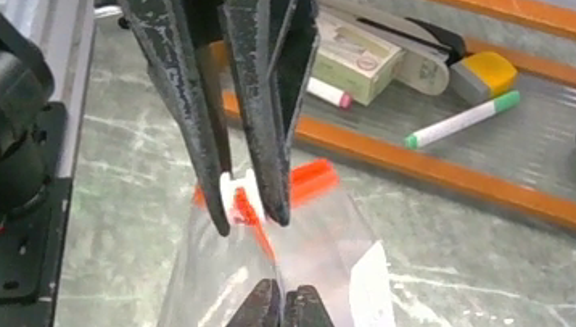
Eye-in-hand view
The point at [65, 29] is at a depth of 70.5 centimetres.
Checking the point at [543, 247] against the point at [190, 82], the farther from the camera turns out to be the point at [543, 247].
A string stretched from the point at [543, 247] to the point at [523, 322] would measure 7.4 centimetres.
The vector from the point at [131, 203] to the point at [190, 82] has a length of 39.3 centimetres.
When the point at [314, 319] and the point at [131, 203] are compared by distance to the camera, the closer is the point at [314, 319].
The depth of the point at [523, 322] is 49.3 centimetres.
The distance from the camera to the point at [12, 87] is 45.8 centimetres.
